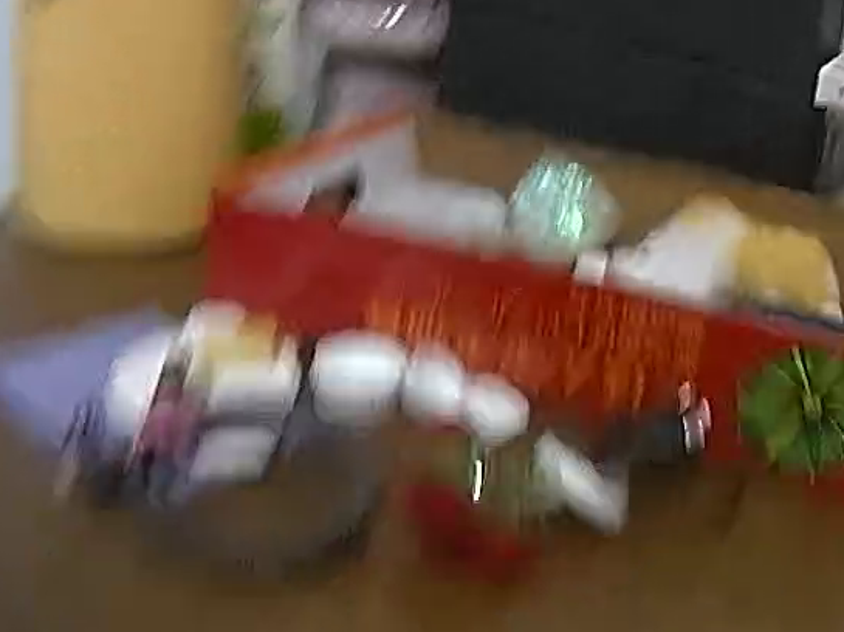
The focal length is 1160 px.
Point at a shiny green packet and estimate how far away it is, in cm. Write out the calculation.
Position in the image: (556, 192)
Edge pixels: (508, 202), (616, 215)
Apparent span = √((616 − 508)² + (215 − 202)²) = 109 px
Physical span ≈ 6.2 cm
Depth = focal length × physical span / apparent span = 1160 × 6.2 / 109 = 66.0 cm
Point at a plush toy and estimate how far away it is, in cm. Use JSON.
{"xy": [778, 259], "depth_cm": 58.6}
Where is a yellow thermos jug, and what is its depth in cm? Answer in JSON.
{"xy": [129, 50], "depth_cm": 58.5}
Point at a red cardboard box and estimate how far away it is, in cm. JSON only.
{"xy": [561, 327], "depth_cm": 47.5}
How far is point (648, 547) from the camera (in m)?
0.419
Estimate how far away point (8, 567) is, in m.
0.376
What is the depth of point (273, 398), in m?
0.459
